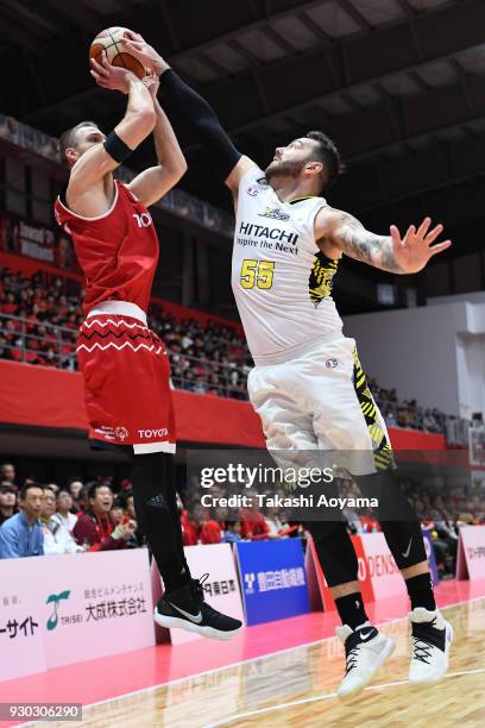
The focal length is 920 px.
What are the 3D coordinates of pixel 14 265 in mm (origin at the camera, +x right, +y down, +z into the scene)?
(-5173, -2229, 21016)

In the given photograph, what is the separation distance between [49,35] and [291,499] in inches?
690

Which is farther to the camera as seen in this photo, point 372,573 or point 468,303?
point 468,303

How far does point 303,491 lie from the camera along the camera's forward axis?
165 inches

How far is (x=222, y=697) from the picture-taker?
22.7 feet

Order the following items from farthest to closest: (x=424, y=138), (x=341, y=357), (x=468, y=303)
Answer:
(x=468, y=303) → (x=424, y=138) → (x=341, y=357)

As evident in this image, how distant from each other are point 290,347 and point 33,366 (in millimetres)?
11566

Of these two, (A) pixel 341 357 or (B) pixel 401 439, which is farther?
(B) pixel 401 439

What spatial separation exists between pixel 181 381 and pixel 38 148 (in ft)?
18.5

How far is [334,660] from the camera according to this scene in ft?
28.0

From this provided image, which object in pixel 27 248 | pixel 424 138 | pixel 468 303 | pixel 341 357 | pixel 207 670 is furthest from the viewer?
pixel 468 303

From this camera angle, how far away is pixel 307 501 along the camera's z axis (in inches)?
165

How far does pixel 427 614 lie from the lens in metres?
4.23

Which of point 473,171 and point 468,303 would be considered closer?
point 473,171

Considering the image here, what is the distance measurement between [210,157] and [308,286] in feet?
3.28

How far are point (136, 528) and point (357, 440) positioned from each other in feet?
24.5

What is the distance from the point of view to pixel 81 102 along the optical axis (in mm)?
21953

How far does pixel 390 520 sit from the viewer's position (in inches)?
164

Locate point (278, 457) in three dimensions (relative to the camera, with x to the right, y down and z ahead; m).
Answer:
(0.17, 0.43, 4.27)

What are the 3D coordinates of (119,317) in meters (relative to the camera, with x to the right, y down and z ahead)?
(-0.55, -0.21, 4.13)

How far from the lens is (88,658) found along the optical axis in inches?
337

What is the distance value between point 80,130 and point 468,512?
18007 millimetres

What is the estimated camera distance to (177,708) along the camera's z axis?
257 inches
